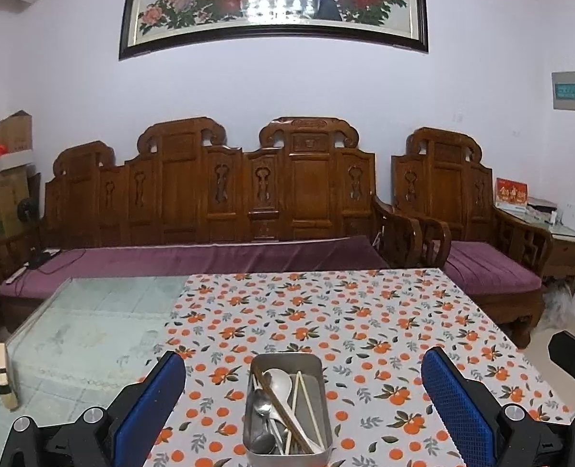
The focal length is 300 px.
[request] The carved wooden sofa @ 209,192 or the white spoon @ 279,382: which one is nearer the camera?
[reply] the white spoon
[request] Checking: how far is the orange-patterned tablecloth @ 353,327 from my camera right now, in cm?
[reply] 64.5cm
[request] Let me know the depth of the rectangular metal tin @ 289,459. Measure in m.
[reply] 0.296m
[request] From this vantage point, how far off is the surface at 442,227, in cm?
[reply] 100.9cm
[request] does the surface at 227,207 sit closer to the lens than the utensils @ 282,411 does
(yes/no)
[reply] no
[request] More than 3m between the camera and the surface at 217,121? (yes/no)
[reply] no
